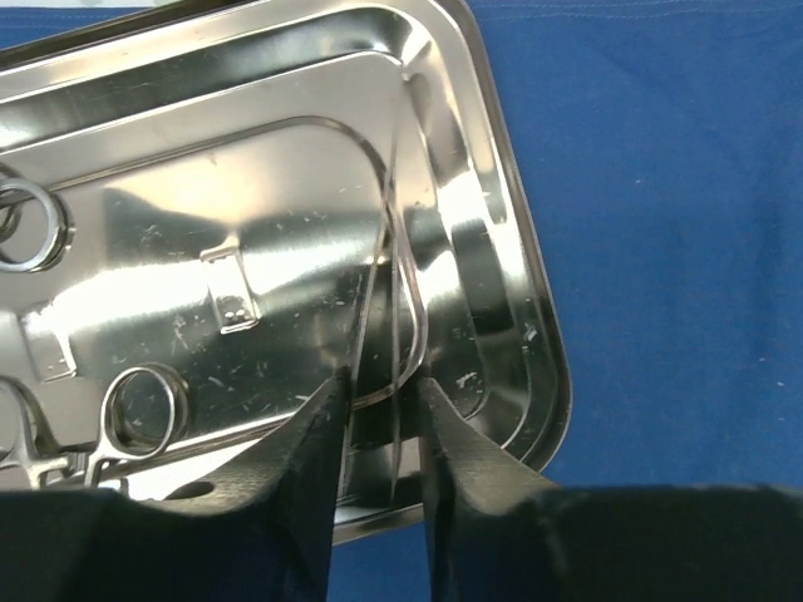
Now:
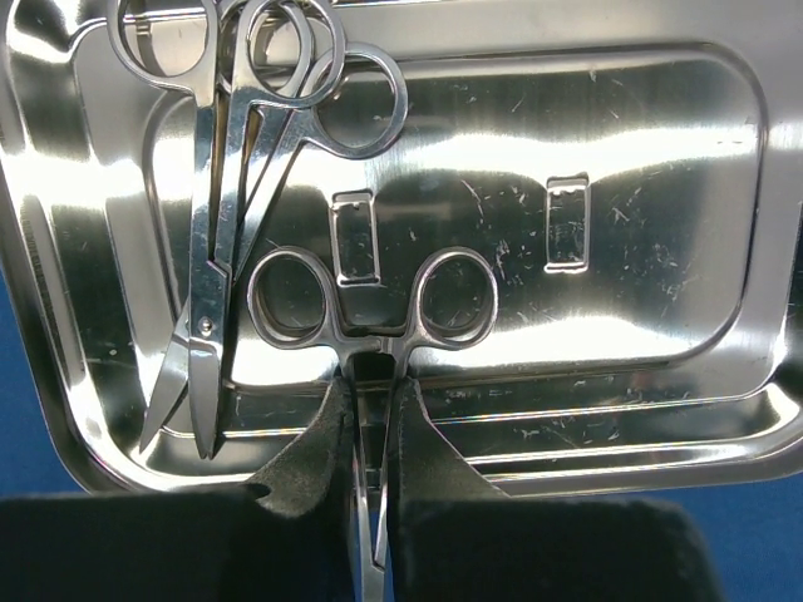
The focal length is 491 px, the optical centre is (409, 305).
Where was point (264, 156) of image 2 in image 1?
out of view
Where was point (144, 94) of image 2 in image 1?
out of view
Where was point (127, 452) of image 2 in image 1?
out of view
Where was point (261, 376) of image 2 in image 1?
out of view
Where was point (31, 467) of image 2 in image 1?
out of view
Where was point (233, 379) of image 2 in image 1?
out of view
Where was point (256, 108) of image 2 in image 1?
out of view
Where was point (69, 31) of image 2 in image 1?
out of view
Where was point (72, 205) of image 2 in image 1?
out of view
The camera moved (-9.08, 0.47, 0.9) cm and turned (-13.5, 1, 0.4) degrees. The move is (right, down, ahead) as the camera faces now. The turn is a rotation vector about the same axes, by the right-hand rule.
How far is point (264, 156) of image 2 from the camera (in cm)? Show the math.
Same point in image 1: out of view, so can't triangulate
Depth ≈ 12.8 cm
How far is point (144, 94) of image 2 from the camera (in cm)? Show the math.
Same point in image 1: out of view, so can't triangulate
Depth ≈ 12.5 cm
